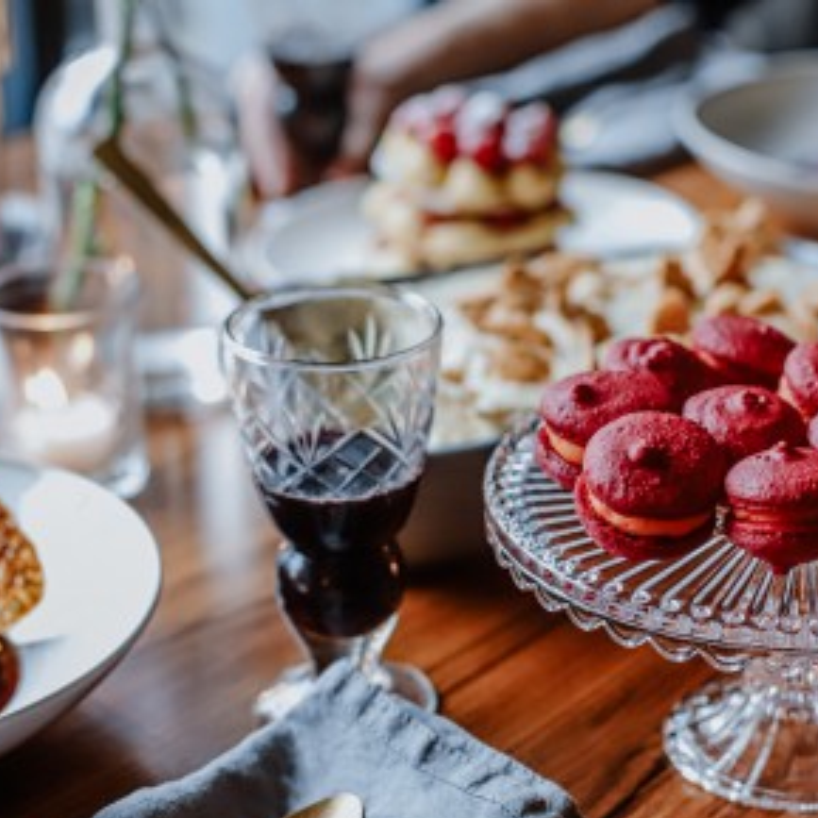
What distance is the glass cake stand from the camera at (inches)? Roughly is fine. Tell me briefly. Maybe 32 inches.
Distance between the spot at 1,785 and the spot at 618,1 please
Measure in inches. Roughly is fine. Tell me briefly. approx 39 inches
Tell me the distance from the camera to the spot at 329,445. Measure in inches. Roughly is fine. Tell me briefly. The spot at 329,445 sits about 36 inches away.
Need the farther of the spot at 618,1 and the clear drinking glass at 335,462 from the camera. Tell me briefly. It would be the spot at 618,1.
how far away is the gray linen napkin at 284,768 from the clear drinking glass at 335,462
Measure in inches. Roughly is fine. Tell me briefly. It comes to 4 inches.
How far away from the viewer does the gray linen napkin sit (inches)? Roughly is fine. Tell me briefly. It's about 34 inches away.
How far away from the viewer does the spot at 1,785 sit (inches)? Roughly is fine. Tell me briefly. Looks like 35 inches.
